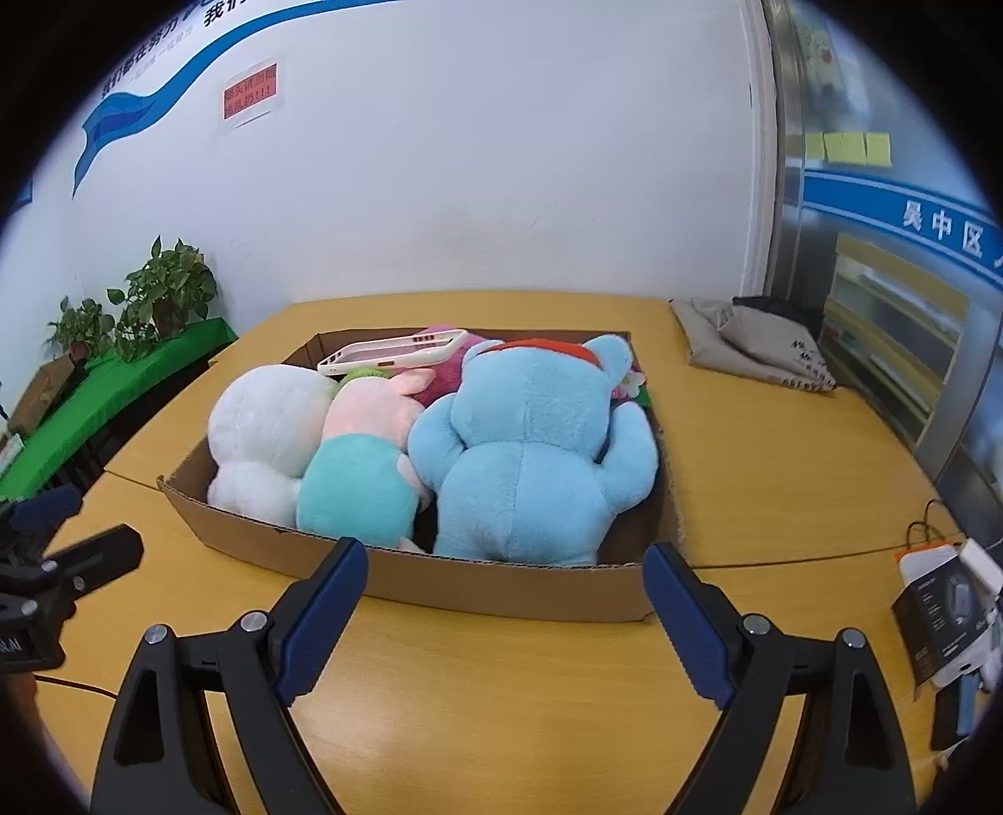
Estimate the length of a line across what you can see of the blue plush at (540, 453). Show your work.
Real size: about 18.1 cm
Opposite edges: (412, 462), (657, 445)
Size in the image = sqrt((657 - 412)^2 + (462 - 445)^2) = 246 px
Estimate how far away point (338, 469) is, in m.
0.255
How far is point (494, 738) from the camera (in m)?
0.189
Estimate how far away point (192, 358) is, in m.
0.964
